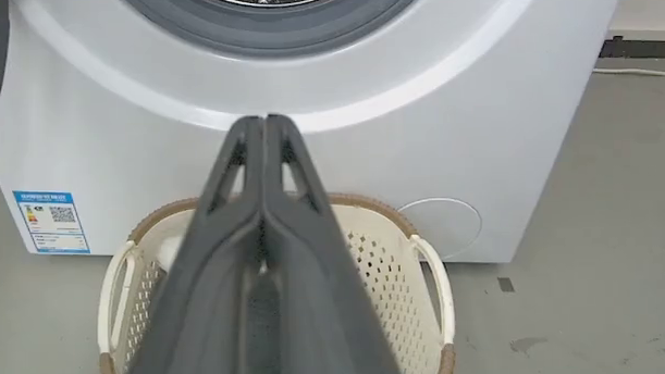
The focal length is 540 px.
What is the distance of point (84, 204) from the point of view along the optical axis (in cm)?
59.7

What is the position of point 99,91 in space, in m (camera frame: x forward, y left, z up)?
(0.488, 0.226, 0.090)

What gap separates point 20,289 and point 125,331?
0.833 feet

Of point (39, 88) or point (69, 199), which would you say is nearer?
point (39, 88)

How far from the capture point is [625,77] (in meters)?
1.090

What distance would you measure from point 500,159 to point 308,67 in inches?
8.89

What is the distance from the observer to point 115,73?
0.491 metres

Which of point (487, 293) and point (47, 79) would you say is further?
point (487, 293)

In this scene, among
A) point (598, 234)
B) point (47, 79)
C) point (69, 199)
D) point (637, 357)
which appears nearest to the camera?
point (47, 79)

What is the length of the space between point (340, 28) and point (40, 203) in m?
0.398

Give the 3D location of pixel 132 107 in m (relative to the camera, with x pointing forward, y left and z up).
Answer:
(0.504, 0.199, 0.077)

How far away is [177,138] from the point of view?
20.98 inches

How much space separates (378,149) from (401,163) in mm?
33

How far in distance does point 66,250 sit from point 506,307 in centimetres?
54.6

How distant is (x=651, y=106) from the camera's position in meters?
1.023

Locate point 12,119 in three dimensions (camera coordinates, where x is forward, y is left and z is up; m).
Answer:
(0.505, 0.325, 0.066)

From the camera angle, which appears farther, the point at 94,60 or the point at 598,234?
the point at 598,234

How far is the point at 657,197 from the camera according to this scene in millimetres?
856

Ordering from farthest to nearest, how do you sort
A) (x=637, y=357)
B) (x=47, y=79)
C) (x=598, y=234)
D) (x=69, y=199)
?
1. (x=598, y=234)
2. (x=637, y=357)
3. (x=69, y=199)
4. (x=47, y=79)

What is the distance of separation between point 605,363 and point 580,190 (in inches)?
11.20

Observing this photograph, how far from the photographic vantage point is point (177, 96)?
516mm

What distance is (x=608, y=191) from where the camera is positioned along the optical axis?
859 mm

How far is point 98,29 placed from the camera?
0.461m
